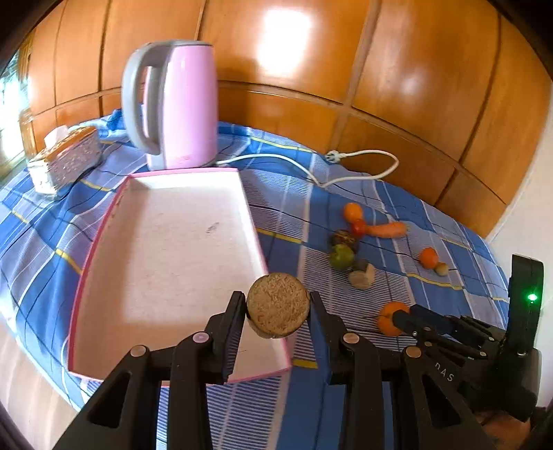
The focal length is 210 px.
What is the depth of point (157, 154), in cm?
28.9
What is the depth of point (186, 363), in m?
0.061
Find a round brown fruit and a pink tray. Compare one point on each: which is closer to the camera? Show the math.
Round brown fruit: pixel (277, 305), depth ~ 10.7 cm
Pink tray: pixel (103, 242), depth ~ 19.1 cm
Depths: 10.7 < 19.1
Closer to the camera: round brown fruit
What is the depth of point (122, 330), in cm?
14.6
